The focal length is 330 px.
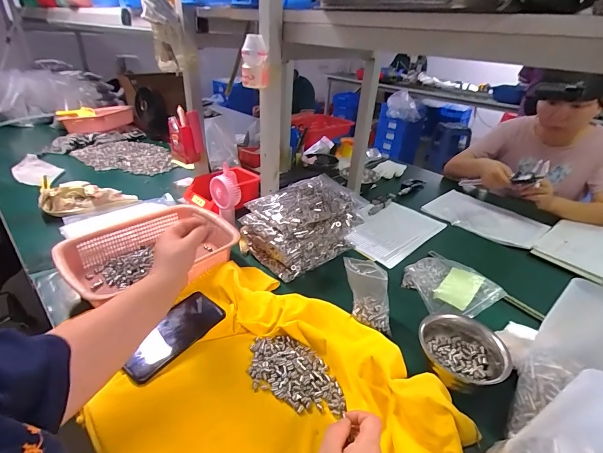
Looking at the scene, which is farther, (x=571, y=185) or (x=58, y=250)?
(x=571, y=185)

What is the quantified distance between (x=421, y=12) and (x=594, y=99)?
0.78 metres

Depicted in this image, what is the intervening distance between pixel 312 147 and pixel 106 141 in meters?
0.82

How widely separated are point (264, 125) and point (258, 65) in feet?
0.36

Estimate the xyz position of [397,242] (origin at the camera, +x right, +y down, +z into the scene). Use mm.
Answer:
(240, 39, 837)

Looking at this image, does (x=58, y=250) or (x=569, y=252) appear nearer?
(x=58, y=250)

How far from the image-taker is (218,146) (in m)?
1.04

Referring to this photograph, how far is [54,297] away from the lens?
585 mm

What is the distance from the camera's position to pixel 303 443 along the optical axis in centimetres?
41.6

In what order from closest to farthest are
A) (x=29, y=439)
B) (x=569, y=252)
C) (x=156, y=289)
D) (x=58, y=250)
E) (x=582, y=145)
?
1. (x=29, y=439)
2. (x=156, y=289)
3. (x=58, y=250)
4. (x=569, y=252)
5. (x=582, y=145)

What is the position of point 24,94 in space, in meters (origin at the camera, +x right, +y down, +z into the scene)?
(-1.212, -0.578, 1.457)

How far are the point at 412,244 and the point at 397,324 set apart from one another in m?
0.30

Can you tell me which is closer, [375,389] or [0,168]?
[375,389]

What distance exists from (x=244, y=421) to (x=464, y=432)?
0.28 meters

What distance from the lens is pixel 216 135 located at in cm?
105.0

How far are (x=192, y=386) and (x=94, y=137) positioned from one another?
1.25m

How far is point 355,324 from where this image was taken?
58.2 cm

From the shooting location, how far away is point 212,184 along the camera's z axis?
0.77 metres

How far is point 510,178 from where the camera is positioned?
968 millimetres

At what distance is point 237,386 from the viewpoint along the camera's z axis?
0.47 m

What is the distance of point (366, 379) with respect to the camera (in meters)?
0.48

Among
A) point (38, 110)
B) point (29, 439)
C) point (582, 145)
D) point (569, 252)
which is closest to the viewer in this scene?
point (29, 439)

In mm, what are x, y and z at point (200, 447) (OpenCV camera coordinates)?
(-121, 263, 397)
